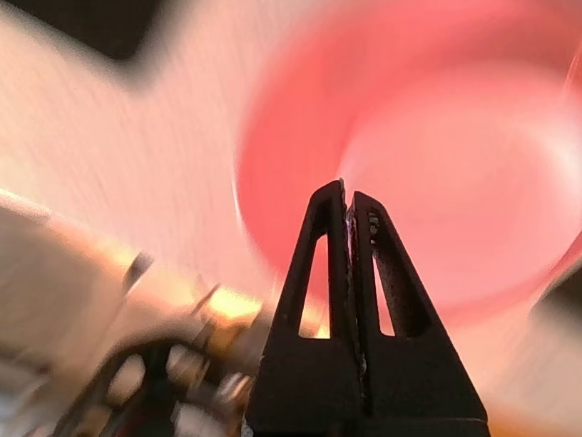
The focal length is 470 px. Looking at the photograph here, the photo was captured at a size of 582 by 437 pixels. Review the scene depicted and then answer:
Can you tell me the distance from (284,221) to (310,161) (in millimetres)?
45

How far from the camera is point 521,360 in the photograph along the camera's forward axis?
37.9 cm

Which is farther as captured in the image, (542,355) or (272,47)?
(542,355)

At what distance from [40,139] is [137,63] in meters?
0.071

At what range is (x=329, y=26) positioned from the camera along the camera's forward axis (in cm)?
20.6

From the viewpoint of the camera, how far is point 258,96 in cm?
23.1

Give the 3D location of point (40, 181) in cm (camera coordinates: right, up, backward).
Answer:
(-14.1, 2.1, -26.2)

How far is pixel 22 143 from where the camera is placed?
0.813ft

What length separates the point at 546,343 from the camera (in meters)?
0.368

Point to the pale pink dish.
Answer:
[481,192]

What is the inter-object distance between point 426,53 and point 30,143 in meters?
0.207

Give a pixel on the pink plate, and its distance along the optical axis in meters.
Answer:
(282, 192), 0.264 meters

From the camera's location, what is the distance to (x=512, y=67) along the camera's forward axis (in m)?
0.208

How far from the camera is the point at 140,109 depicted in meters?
0.239

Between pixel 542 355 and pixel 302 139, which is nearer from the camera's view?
pixel 302 139

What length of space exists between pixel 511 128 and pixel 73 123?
0.733ft

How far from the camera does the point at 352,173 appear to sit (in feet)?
0.794

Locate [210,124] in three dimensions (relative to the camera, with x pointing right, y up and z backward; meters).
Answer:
(-0.042, 0.049, -0.245)
